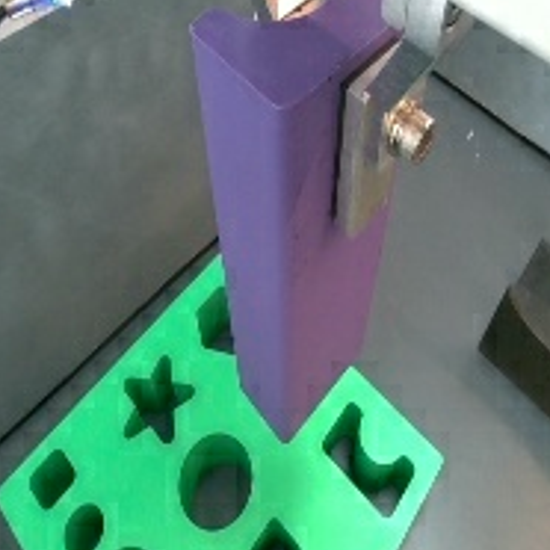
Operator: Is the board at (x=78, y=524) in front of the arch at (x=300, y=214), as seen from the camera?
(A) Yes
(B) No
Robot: (B)
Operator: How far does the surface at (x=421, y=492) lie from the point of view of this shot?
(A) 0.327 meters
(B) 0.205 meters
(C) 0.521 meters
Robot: (A)
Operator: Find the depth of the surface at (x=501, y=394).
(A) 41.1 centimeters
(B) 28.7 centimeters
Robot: (A)
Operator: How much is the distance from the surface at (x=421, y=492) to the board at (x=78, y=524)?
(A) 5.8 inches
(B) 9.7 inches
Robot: (B)
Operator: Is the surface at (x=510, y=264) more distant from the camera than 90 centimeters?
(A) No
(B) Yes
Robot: (A)
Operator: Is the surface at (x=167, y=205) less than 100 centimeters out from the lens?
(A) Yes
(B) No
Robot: (A)
